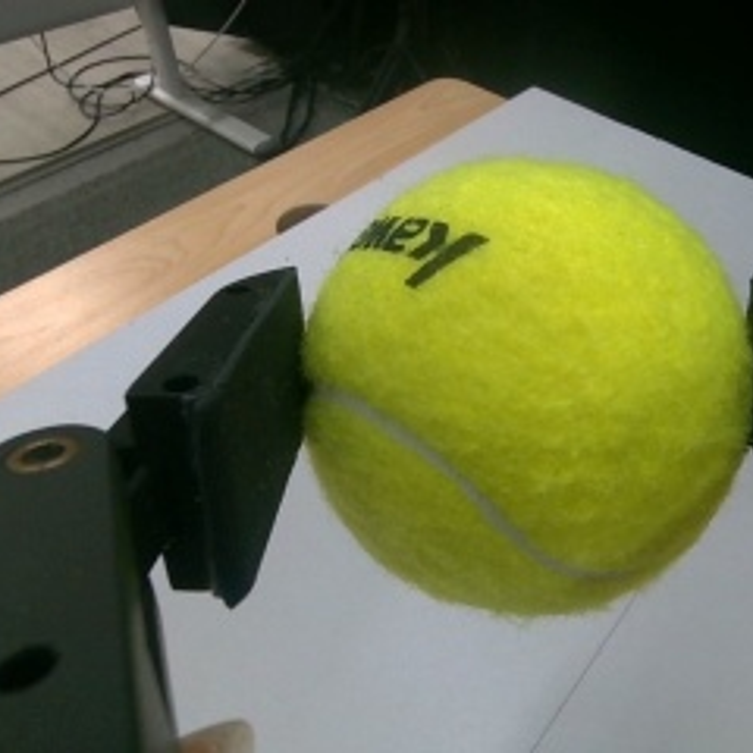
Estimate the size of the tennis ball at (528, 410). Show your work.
True size ~ 5.4 cm
Edges: (528, 161), (528, 613)
Size in the image = 613 - 161 = 452 px
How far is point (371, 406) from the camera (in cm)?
7.4
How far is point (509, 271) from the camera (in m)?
0.069
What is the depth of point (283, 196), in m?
0.508
